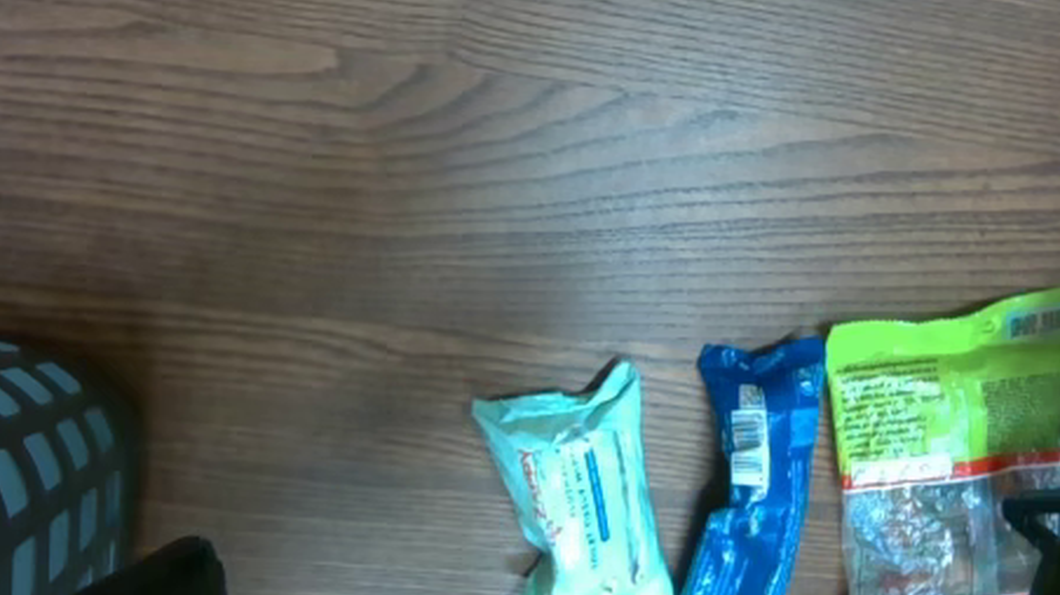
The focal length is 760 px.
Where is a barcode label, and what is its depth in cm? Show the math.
Location: (749, 418)
Edges: (750, 408), (750, 486)
Apparent span = 486 - 408 = 78 px
Real span: about 3.6 cm
Distance from the camera = focal length * real span / apparent span = 760 * 3.6 / 78 = 35.1 cm
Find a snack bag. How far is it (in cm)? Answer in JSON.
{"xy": [953, 390], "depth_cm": 39.6}
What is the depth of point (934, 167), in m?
0.385
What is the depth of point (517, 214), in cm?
36.0
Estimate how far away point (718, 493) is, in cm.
39.2
